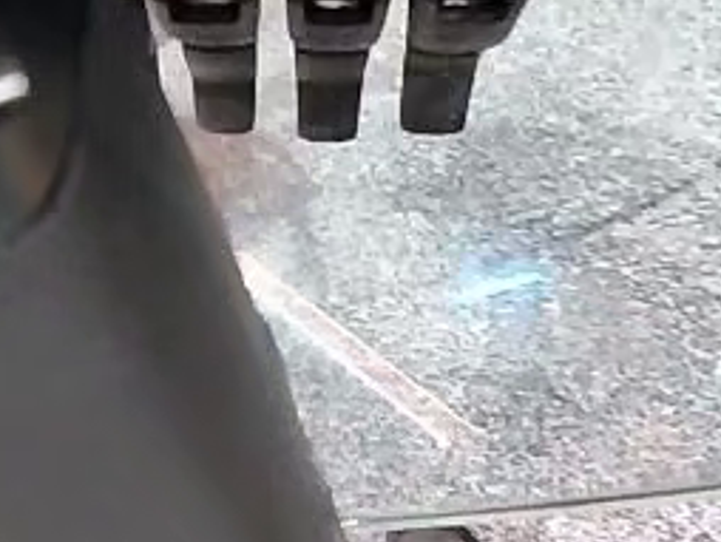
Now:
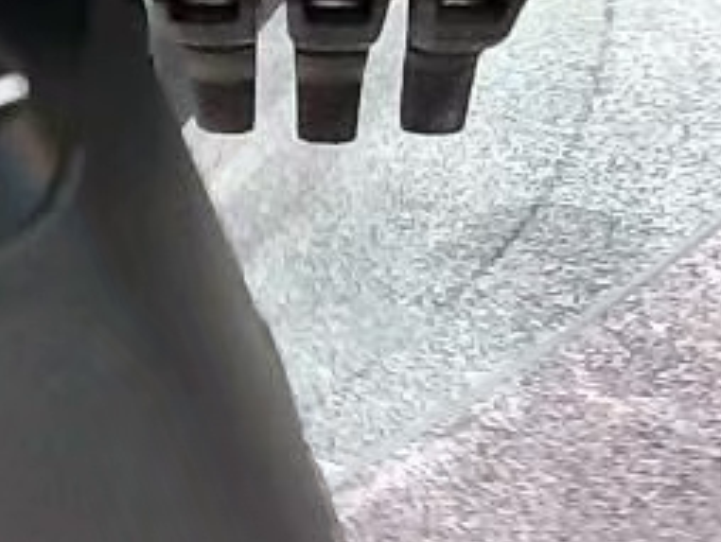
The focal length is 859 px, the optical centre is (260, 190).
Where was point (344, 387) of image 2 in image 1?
[405, 291]
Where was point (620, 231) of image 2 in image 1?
out of view
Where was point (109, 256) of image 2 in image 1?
on the gripper
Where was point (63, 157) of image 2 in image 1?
on the gripper
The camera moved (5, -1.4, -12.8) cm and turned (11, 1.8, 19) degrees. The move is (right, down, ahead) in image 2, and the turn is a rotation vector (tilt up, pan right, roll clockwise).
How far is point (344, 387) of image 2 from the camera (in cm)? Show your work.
Same point in image 1: (405, 291)
Lens distortion: small
Without the rotation = (405, 291) rotated by (-11, -1.8, -19) degrees = (436, 409)
Parallax in x = 436 - 344 = 92 px
Pixels from centre = 436 - 260 = 176 px
Depth = (focal length * move right - pixels from centre * move ahead) / parallax = (859 * 5 - 176 * (-12.8)) / 92 = (4295 - (-2252.8)) / 92 = 6547.8 / 92 = 71.2 cm
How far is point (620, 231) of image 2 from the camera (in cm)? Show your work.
Same point in image 1: out of view, so can't triangulate
Depth by eye ≈ 63.5 cm
